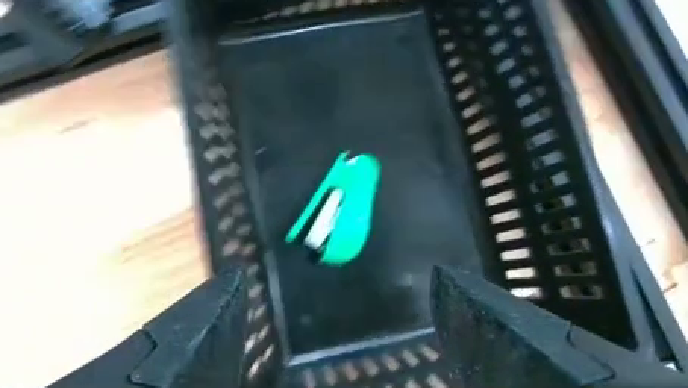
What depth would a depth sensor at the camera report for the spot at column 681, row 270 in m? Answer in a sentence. The z-distance from the camera to the spot at column 681, row 270 is 0.206 meters.
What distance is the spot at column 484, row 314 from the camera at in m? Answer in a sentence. The distance from the camera to the spot at column 484, row 314 is 0.084 meters.
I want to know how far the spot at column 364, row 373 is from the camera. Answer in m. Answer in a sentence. In this image, the depth of the spot at column 364, row 373 is roughly 0.160 meters.
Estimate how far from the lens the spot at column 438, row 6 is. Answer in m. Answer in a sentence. Seen from the camera, the spot at column 438, row 6 lies at a depth of 0.199 meters.
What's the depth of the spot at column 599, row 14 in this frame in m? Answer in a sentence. The spot at column 599, row 14 is at a depth of 0.210 meters.
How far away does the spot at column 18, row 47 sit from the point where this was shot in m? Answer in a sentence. From where the picture was taken, the spot at column 18, row 47 is about 0.153 meters away.
